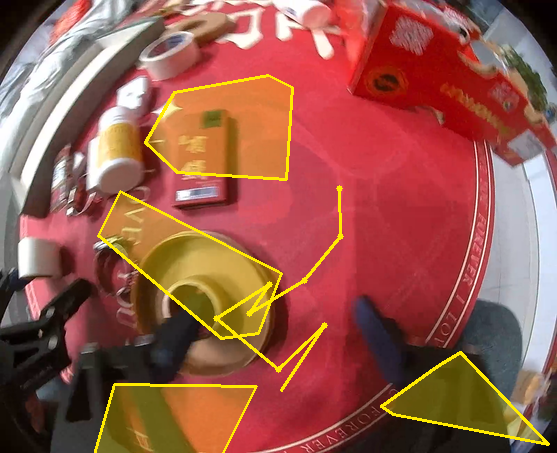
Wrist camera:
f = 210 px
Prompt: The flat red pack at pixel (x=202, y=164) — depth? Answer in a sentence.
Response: Seen from the camera, the flat red pack at pixel (x=202, y=164) lies at a depth of 11.6 cm.

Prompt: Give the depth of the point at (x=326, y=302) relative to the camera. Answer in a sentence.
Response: Along the camera's viewing axis, the point at (x=326, y=302) is 11.6 cm out.

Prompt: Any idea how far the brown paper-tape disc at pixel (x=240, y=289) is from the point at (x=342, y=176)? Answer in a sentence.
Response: The Euclidean distance from the brown paper-tape disc at pixel (x=240, y=289) to the point at (x=342, y=176) measures 9.0 cm.

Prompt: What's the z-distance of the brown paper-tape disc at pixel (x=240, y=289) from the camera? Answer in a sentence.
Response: The camera's distance to the brown paper-tape disc at pixel (x=240, y=289) comes out to 11.4 cm.

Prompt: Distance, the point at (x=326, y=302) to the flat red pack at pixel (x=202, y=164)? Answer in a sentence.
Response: distance from the point at (x=326, y=302) to the flat red pack at pixel (x=202, y=164) is roughly 10.8 cm

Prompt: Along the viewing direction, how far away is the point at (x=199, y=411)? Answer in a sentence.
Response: The point at (x=199, y=411) appears at a camera distance of 10.5 cm.

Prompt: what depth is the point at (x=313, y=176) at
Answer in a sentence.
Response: The distance between the lens and the point at (x=313, y=176) is 12.6 cm.

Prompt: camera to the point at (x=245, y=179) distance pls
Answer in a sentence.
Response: Relative to the camera, the point at (x=245, y=179) sits at a depth of 12.5 cm.

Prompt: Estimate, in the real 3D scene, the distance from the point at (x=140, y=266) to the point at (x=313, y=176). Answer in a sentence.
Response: A straight line from the point at (x=140, y=266) to the point at (x=313, y=176) would be 11.9 cm long.

